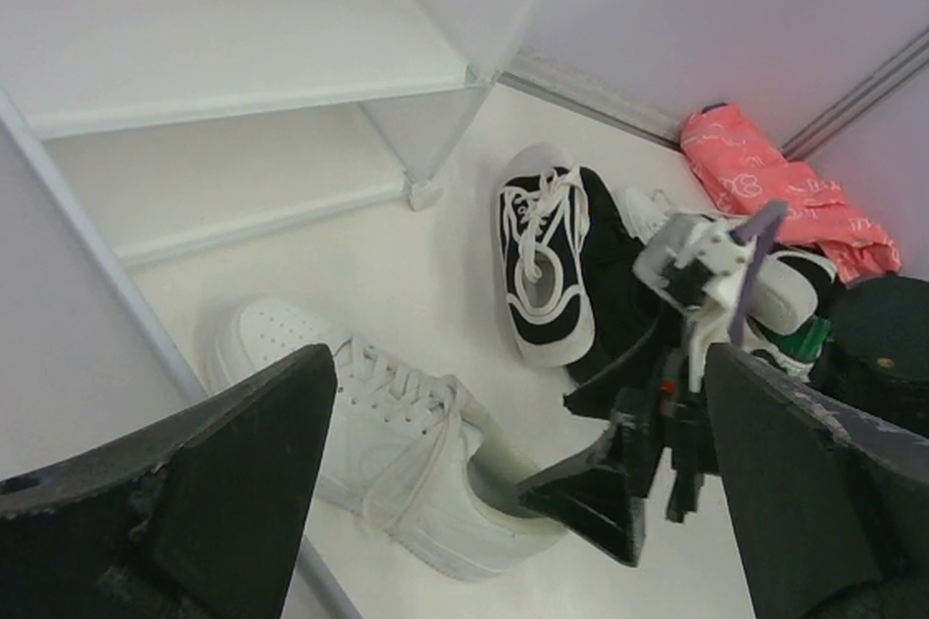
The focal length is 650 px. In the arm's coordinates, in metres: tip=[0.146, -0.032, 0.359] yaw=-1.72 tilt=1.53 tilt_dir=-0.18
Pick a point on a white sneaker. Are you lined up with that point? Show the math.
White sneaker: at (421, 462)
Going straight down, the gripper lands at: (203, 604)
Offset right in the picture ≈ 0.098 m
Offset up in the picture ≈ 0.081 m
Picture right, in the arm's axes = (cos(yaw), sin(yaw)) = (cos(-1.72), sin(-1.72)) = (-0.149, -0.989)
Picture up, in the arm's axes = (-sin(yaw), cos(yaw)) = (0.989, -0.149)
Move = offset right × picture right + offset up × picture up = 0.098 × (-0.149, -0.989) + 0.081 × (0.989, -0.149) = (0.066, -0.109) m
Goal = tip + move = (0.146, -0.032) + (0.066, -0.109) = (0.212, -0.141) m
Length of the move = √(0.066² + (-0.109)²) = 0.127 m
Lined up (within 0.02 m)? 0.127 ≥ 0.02, so no
